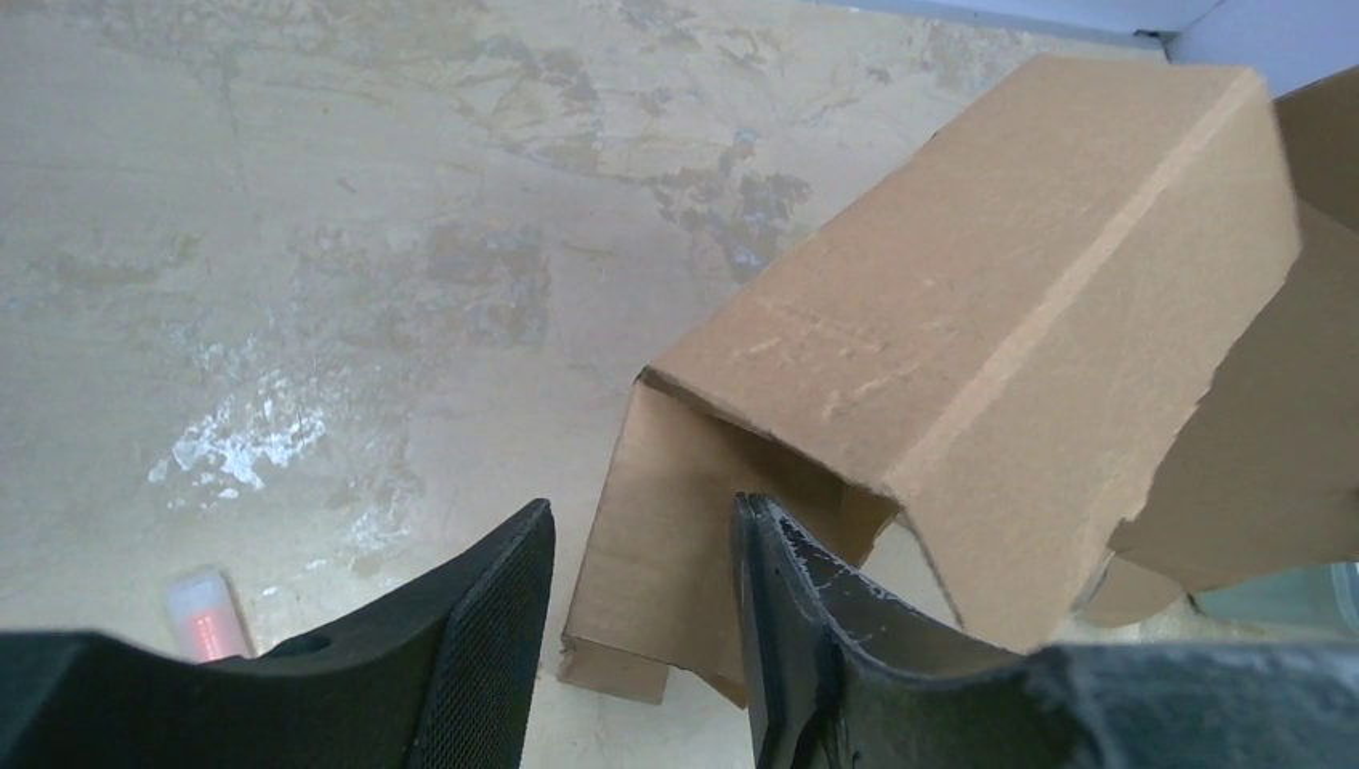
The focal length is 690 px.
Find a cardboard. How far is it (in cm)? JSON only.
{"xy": [946, 377], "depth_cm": 13.2}
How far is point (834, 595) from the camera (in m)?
0.093
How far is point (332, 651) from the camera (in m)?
0.072
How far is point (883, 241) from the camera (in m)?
0.168
